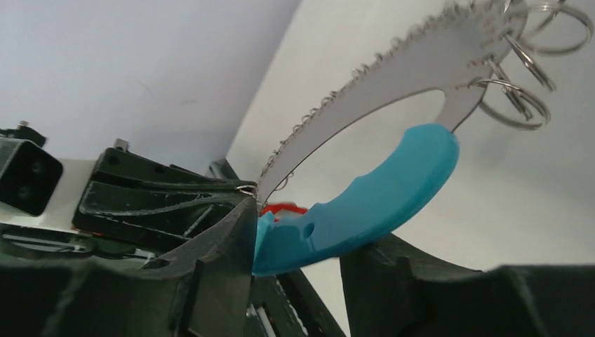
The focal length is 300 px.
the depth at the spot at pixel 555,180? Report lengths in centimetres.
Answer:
Approximately 20.9 cm.
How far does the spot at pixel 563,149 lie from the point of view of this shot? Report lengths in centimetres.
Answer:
Approximately 21.0 cm.
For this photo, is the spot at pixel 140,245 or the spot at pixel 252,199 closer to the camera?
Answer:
The spot at pixel 252,199.
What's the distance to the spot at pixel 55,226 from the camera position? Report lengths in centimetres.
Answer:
Approximately 21.4 cm.
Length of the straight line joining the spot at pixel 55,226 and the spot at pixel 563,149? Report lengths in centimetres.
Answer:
Approximately 36.6 cm.
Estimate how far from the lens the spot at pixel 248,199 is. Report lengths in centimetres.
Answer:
Approximately 13.8 cm.
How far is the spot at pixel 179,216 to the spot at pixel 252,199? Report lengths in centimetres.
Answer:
Approximately 10.8 cm.
